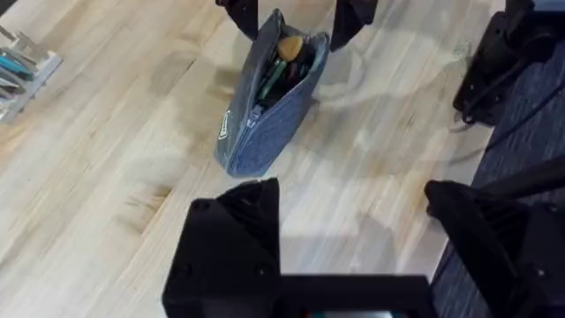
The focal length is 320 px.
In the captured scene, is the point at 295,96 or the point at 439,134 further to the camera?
the point at 439,134

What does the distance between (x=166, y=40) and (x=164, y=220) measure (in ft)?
0.93

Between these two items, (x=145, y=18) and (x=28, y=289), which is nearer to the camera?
(x=28, y=289)

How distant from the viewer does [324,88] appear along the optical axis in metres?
0.49

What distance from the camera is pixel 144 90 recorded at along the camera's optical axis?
0.48m

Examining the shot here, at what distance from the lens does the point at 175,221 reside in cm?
43.1

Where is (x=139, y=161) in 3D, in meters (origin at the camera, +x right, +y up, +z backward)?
(-0.199, 0.002, -0.454)

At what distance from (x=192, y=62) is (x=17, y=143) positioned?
27.5cm

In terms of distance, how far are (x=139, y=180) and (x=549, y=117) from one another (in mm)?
1679

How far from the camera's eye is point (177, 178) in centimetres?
44.8

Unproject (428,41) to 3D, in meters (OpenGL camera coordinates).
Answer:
(0.241, 0.196, -0.521)

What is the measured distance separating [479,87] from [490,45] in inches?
2.40

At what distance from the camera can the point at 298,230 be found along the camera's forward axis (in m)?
0.43

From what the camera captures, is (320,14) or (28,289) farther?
(320,14)

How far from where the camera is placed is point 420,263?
421mm

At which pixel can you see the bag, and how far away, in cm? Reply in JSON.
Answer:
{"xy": [265, 115], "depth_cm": 37.9}

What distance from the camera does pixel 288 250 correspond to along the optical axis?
42.3 cm

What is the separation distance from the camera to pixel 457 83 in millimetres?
499
